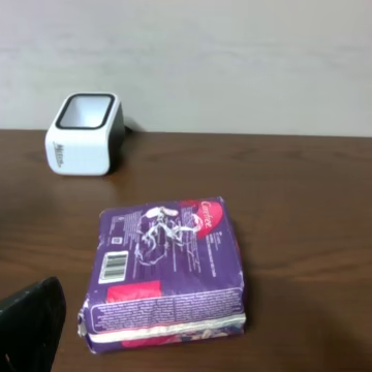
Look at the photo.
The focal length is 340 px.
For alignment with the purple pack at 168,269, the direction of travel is left.
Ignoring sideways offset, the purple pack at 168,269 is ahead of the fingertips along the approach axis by 11.9 centimetres.
